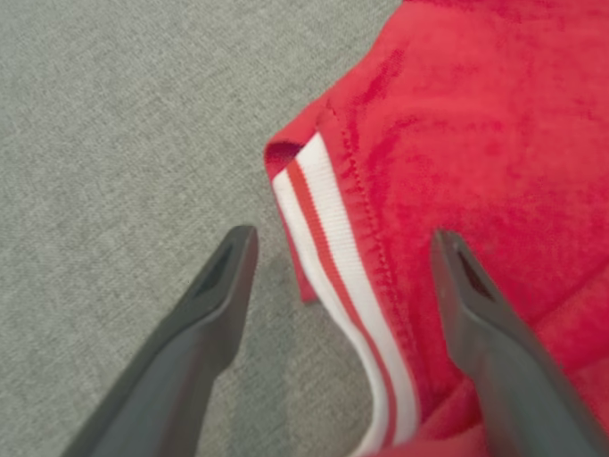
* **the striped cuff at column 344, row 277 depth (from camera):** 10.1 cm.
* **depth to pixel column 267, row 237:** 12.2 cm.
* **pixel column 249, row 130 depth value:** 13.8 cm.
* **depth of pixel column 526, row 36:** 11.1 cm.
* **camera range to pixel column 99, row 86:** 16.0 cm.
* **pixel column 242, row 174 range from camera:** 13.2 cm.
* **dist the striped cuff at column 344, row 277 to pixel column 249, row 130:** 6.2 cm.
